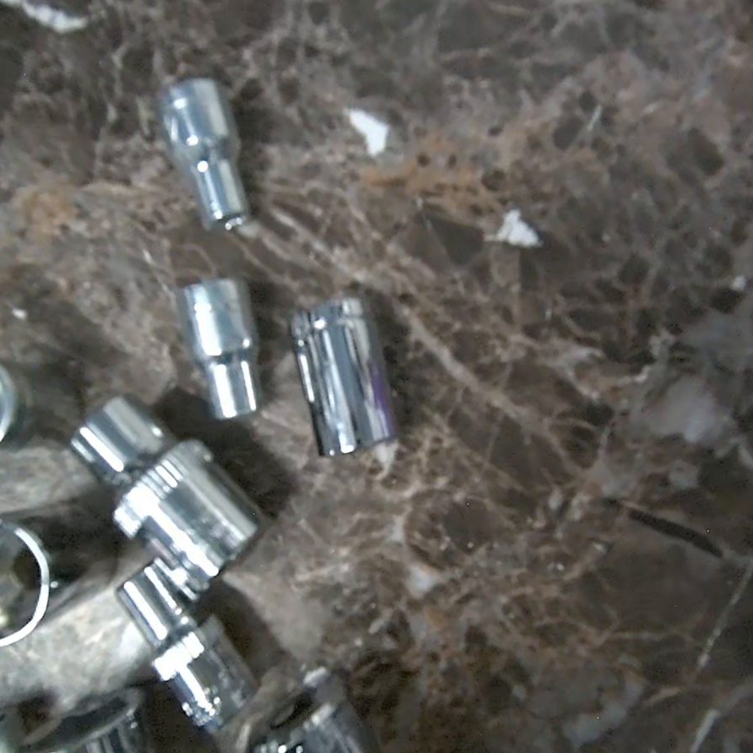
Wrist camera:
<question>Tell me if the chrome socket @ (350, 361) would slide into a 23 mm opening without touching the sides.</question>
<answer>yes</answer>
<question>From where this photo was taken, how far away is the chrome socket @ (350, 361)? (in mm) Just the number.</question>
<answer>83</answer>
